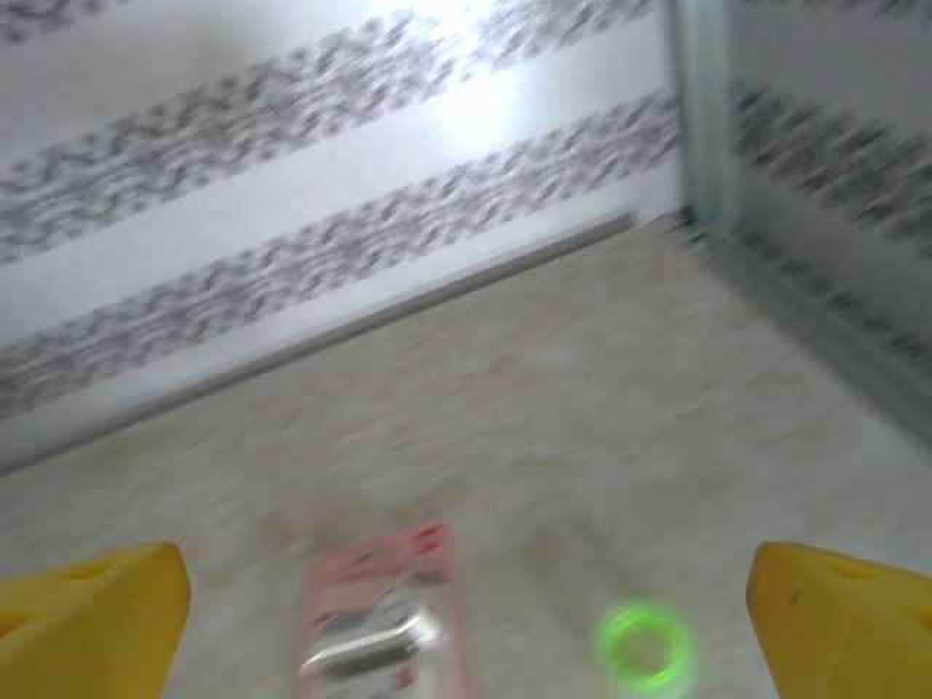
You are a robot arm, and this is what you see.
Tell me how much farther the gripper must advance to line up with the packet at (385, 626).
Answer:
132 millimetres
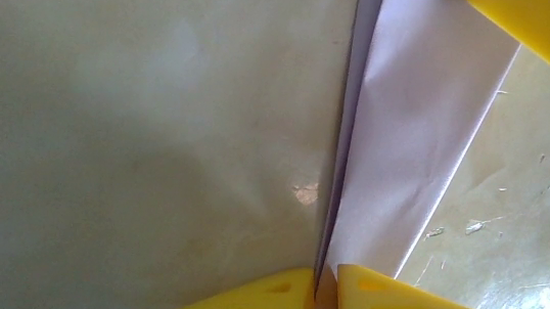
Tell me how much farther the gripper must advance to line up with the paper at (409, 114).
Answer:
21 millimetres
